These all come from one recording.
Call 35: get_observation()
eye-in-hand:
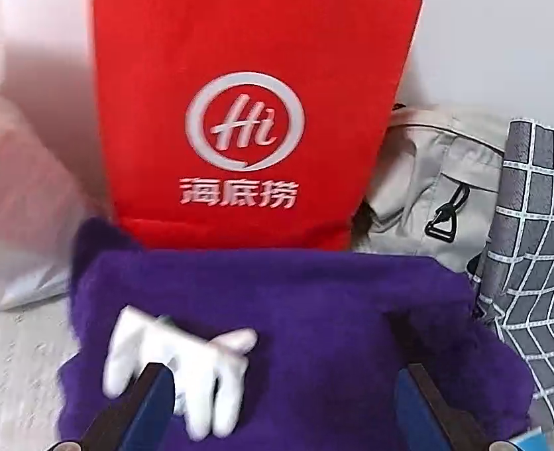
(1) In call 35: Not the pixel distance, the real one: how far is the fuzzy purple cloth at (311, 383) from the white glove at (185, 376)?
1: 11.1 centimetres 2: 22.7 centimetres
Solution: 1
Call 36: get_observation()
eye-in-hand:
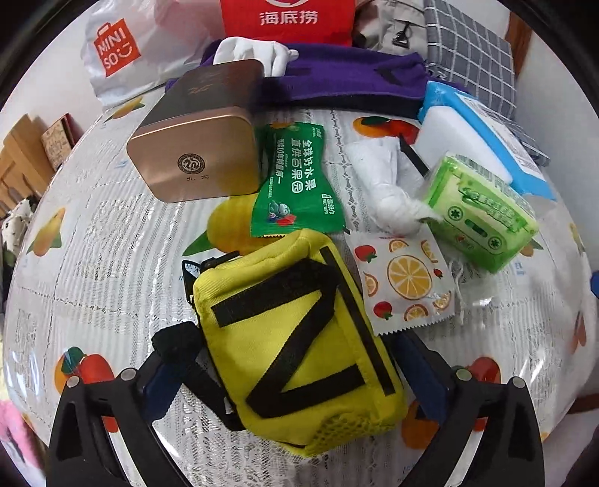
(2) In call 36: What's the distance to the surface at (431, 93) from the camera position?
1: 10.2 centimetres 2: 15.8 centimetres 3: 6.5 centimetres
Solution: 2
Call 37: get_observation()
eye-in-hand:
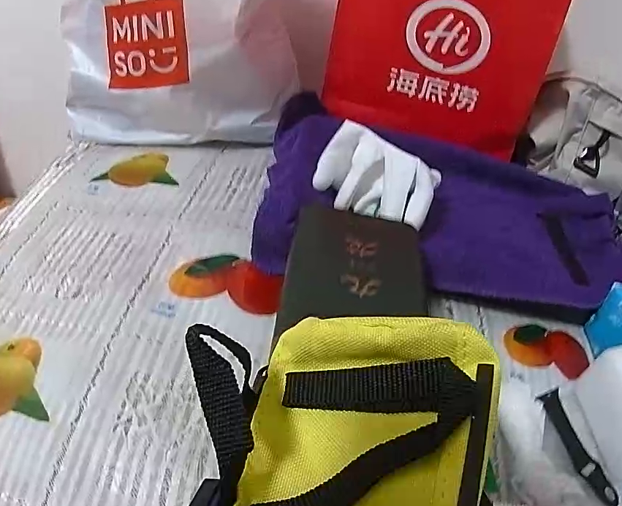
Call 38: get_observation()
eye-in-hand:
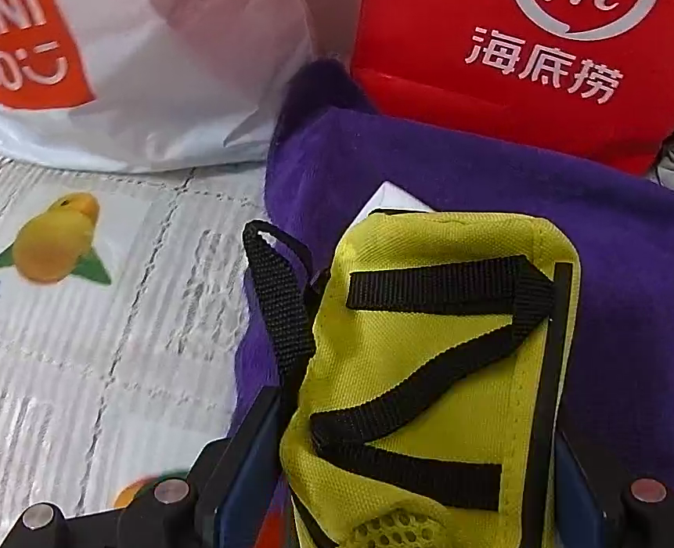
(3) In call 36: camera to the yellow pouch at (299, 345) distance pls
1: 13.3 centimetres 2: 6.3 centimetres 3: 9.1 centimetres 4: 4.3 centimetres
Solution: 3
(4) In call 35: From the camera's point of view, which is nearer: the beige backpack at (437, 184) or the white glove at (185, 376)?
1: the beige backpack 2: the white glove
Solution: 2
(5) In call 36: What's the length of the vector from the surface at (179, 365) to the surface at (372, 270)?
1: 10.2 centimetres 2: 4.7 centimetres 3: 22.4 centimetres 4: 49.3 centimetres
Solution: 1
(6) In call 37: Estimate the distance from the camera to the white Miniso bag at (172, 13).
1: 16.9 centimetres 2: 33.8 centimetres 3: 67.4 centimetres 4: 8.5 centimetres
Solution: 2
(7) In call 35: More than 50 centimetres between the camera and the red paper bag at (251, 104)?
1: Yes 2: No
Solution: 2
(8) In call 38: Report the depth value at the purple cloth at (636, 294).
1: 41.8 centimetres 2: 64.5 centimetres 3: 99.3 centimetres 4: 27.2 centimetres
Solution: 4
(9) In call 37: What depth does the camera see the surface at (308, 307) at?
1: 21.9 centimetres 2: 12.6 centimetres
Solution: 1
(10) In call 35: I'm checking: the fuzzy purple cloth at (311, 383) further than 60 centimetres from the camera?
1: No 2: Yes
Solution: 1
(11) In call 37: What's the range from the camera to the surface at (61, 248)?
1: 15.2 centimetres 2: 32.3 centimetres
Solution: 2
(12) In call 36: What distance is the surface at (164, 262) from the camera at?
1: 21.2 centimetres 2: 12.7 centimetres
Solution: 2
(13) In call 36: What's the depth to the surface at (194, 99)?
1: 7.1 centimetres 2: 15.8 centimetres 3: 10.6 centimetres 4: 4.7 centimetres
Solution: 3
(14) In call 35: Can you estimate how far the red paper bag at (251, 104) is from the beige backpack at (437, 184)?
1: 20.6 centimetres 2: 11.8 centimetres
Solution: 1
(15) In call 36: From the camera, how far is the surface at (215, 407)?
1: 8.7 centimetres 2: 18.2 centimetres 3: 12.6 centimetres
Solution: 1
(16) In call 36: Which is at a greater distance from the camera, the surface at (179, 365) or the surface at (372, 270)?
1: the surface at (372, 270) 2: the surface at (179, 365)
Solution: 1
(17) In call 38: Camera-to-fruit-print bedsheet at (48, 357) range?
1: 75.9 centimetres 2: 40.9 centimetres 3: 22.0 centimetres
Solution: 3
